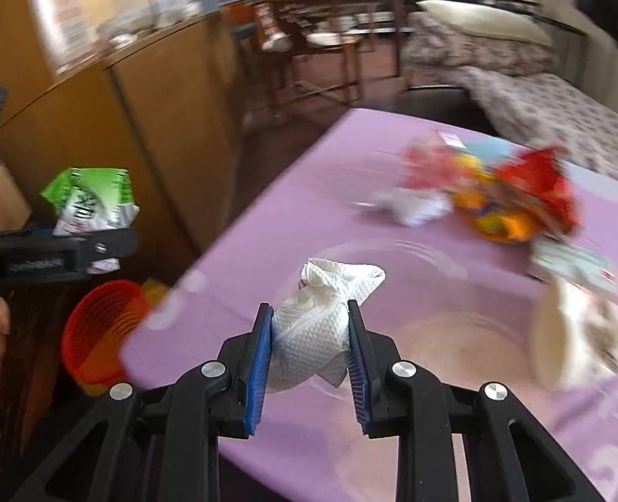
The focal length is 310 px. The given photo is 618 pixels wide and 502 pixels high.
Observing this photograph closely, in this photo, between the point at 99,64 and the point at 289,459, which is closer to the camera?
the point at 289,459

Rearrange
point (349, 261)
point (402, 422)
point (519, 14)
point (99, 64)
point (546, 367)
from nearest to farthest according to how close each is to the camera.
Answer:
point (402, 422)
point (546, 367)
point (349, 261)
point (99, 64)
point (519, 14)

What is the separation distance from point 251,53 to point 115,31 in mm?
1825

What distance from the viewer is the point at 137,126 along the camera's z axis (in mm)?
503

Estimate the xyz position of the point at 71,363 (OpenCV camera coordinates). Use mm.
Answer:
(-426, 210, 403)

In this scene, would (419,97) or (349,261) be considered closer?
(349,261)

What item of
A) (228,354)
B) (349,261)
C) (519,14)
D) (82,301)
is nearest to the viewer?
(228,354)

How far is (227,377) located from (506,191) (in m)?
0.275

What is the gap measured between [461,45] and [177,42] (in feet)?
3.777

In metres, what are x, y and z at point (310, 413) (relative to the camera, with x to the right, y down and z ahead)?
(0.001, 0.109, 0.185)

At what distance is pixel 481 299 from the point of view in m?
0.219

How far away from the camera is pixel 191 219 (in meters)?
0.753

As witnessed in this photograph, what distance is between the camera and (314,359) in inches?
4.10

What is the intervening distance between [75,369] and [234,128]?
1.159 m

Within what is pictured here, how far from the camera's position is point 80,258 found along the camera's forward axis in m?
0.116

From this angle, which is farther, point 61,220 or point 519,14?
point 519,14

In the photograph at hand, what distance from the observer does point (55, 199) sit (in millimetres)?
162

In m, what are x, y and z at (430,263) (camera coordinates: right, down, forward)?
(0.104, 0.011, 0.250)

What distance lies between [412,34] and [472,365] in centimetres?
177.1

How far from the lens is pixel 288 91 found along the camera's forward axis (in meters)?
1.837

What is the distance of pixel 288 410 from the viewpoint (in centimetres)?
18.9

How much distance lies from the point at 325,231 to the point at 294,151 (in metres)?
1.122

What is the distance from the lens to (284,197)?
0.337 meters
